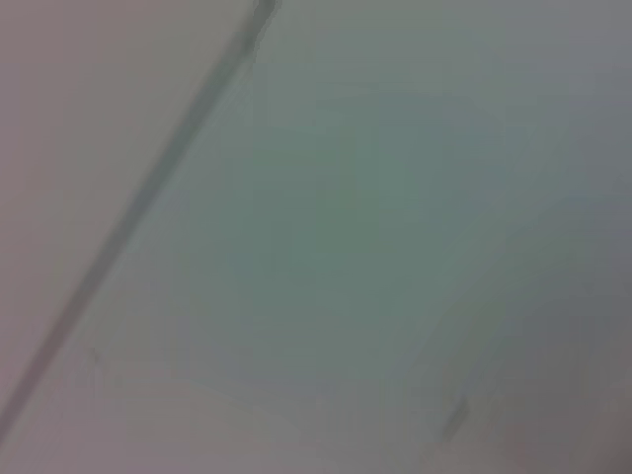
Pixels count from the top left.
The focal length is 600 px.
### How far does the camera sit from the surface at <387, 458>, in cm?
51.0 cm

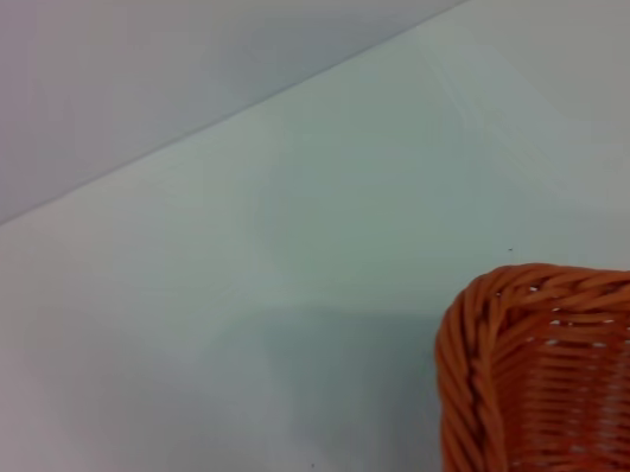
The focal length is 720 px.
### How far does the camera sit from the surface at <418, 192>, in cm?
36.0 cm

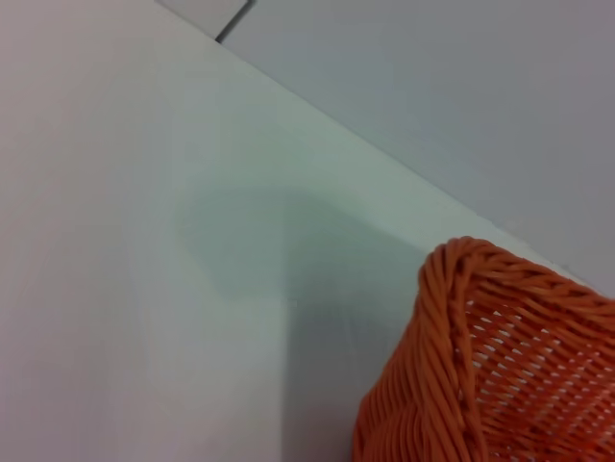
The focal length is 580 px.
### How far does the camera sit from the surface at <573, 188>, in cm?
45.9 cm

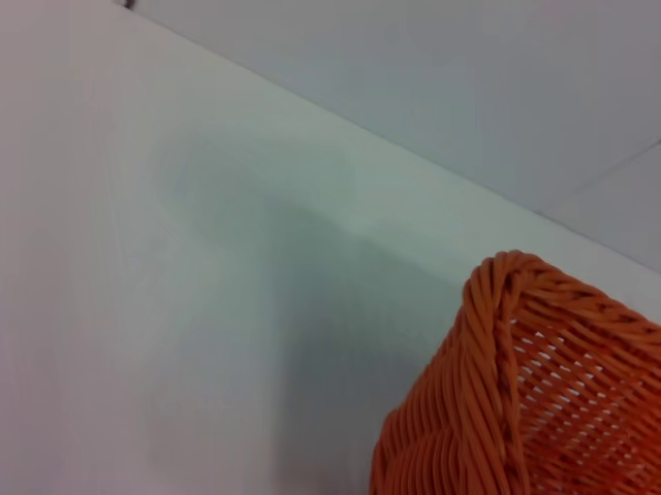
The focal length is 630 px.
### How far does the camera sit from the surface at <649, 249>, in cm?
67.2 cm

